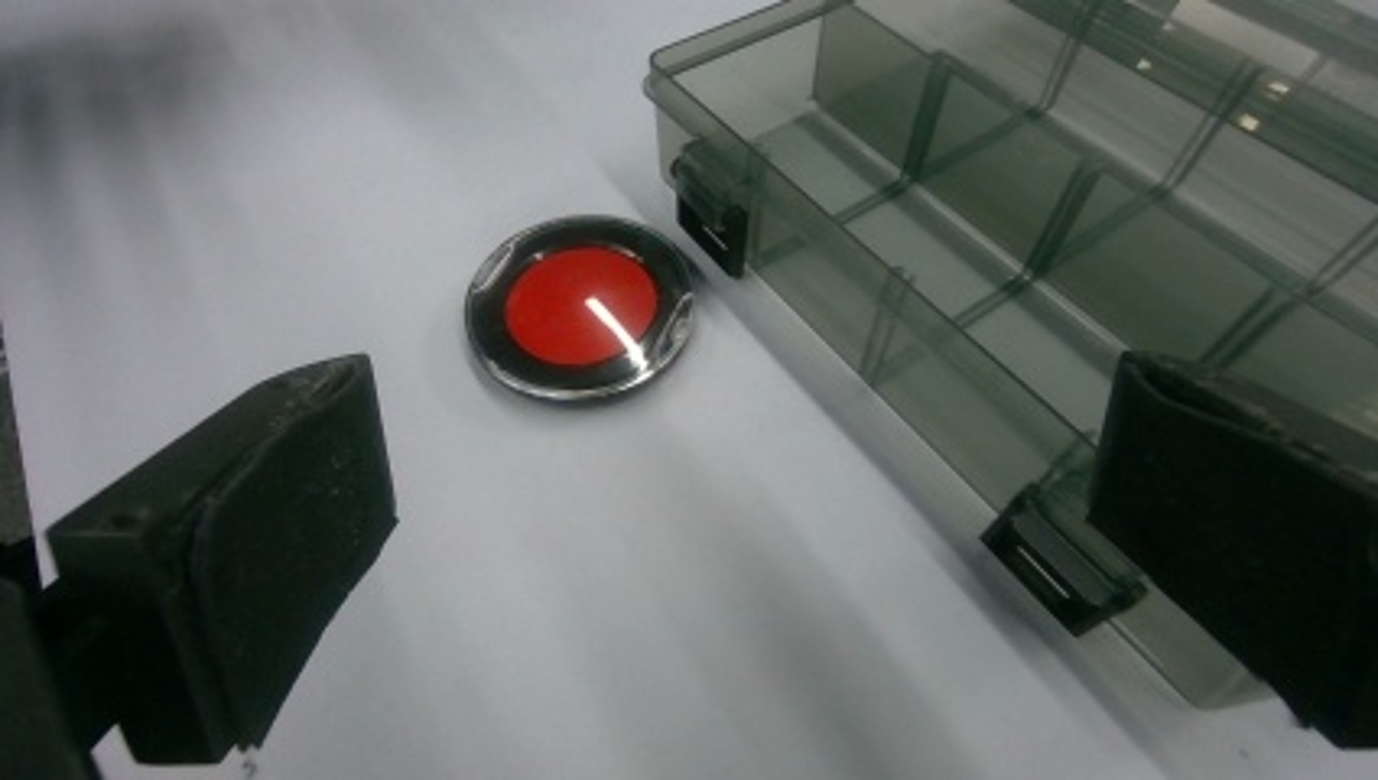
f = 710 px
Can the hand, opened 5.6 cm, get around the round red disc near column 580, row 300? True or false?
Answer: true
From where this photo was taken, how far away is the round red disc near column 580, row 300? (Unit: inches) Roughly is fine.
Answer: 7
